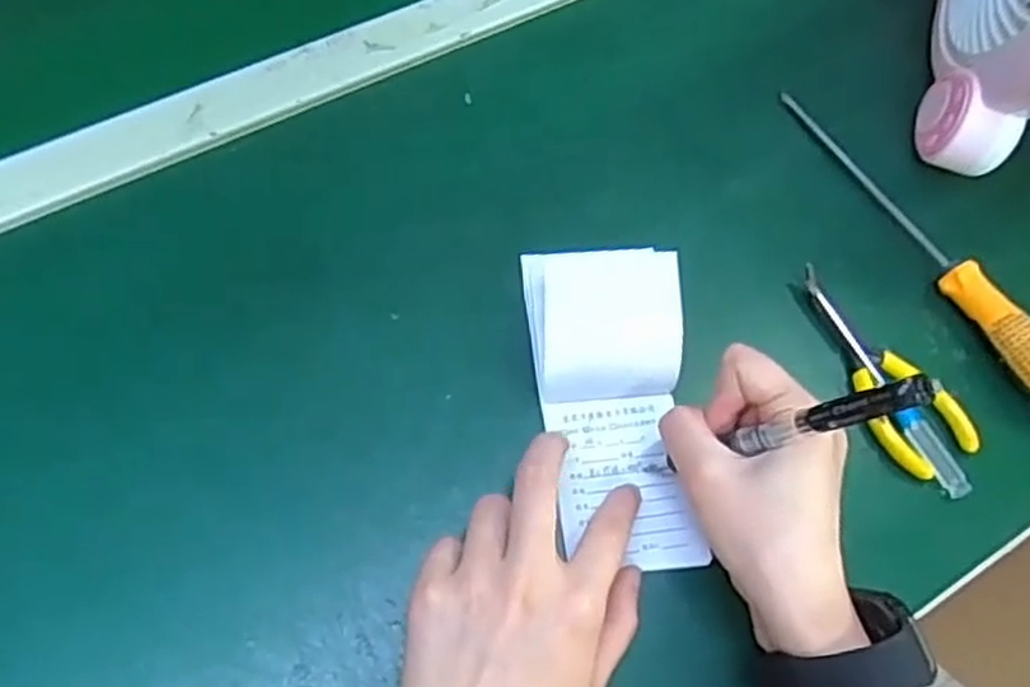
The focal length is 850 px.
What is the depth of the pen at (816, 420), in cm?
35.5
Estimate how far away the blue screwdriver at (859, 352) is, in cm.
43.8
